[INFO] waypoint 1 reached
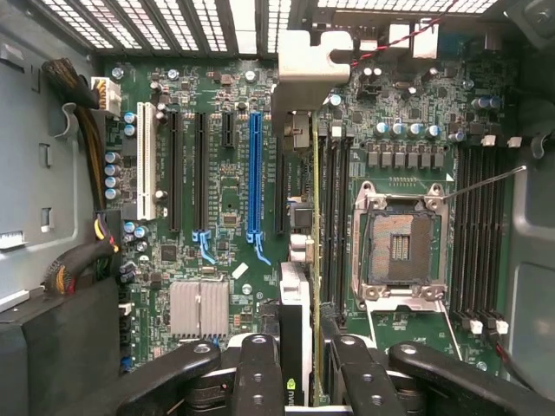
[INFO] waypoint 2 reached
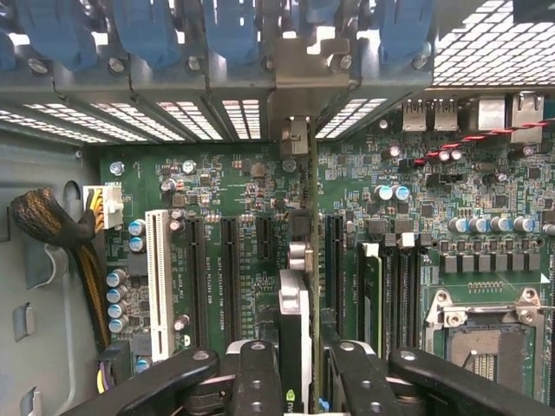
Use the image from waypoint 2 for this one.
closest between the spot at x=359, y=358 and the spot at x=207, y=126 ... The spot at x=359, y=358.
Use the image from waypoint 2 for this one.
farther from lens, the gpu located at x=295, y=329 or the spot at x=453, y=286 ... The spot at x=453, y=286.
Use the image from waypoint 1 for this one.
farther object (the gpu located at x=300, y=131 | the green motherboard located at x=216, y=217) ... The green motherboard.
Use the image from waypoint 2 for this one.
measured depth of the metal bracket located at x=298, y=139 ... 13.3 centimeters.
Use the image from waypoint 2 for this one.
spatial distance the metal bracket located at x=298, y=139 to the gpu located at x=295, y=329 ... 7.4 centimeters.
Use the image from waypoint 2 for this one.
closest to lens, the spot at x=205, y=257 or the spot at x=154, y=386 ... The spot at x=154, y=386.
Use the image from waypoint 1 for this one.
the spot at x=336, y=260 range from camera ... 27.0 centimeters.
